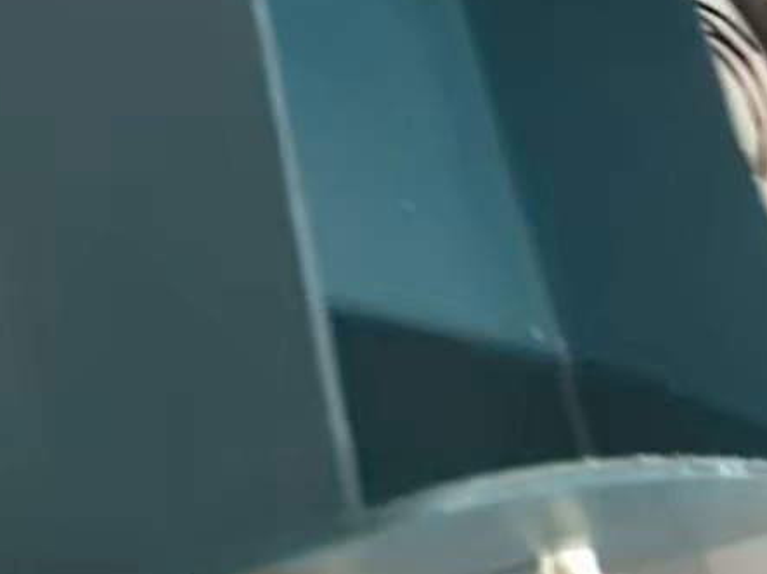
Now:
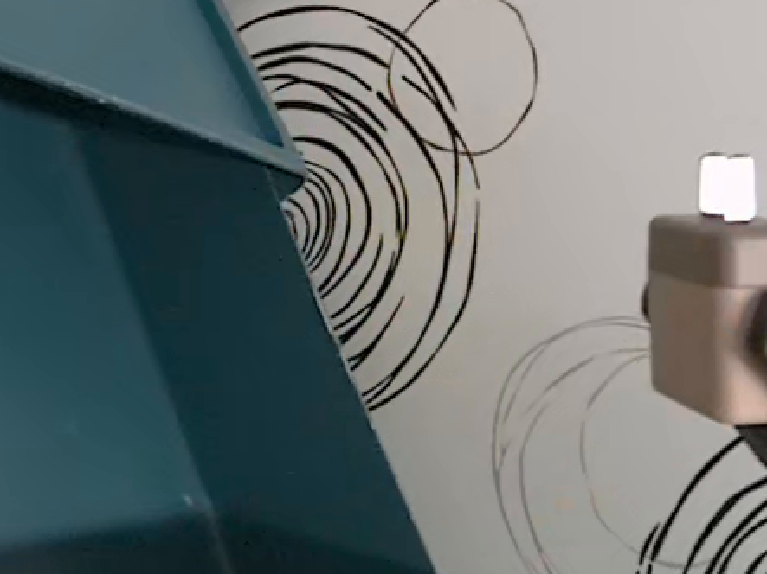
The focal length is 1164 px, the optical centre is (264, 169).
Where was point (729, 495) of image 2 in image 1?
out of view
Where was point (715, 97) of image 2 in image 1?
out of view
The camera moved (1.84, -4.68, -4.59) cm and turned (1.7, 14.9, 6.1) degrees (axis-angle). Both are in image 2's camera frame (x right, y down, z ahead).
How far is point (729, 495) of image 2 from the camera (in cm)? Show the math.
In image 1: out of view, so can't triangulate
Depth by eye ≈ 75.9 cm
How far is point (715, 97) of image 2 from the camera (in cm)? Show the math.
In image 1: out of view, so can't triangulate
Depth by eye ≈ 79.9 cm
